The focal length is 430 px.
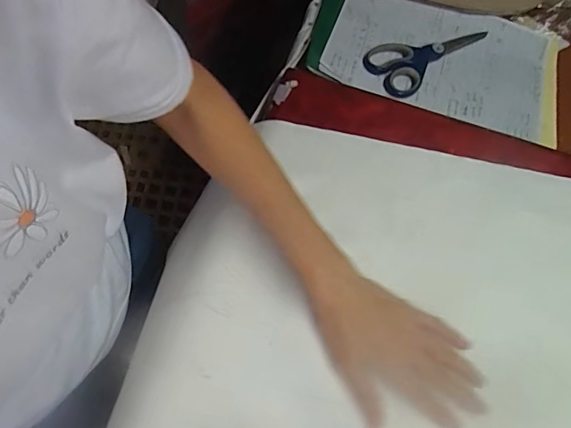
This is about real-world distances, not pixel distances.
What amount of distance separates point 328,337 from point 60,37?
291 millimetres

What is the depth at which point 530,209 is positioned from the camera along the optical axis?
1.529 feet

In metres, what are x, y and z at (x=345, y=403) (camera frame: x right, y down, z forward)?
(0.050, 0.158, 0.361)

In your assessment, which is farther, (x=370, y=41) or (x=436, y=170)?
(x=370, y=41)

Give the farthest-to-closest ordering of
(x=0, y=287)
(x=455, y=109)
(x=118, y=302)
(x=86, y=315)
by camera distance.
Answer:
(x=455, y=109), (x=118, y=302), (x=86, y=315), (x=0, y=287)

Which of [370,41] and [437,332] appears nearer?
[437,332]

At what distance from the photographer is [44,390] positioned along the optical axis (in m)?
0.391

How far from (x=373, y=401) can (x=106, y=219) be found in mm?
267

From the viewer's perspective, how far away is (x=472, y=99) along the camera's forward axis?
570mm

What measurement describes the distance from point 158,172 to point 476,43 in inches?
34.51

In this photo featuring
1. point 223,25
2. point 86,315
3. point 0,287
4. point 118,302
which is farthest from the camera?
point 223,25

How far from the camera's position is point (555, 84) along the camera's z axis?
24.82 inches

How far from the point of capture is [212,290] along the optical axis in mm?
392

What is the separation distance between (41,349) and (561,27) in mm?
786

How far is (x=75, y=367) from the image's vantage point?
1.426 feet

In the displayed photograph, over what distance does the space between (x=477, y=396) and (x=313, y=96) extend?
35.3 cm

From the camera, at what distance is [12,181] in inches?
8.75

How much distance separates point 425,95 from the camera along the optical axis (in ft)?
1.849

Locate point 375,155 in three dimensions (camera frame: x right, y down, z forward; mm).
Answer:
(99, -65, 477)

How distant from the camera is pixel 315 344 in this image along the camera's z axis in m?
0.375

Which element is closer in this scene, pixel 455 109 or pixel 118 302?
pixel 118 302

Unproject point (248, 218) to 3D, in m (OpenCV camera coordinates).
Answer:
(-0.033, 0.004, 0.387)

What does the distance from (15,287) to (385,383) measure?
28.2cm
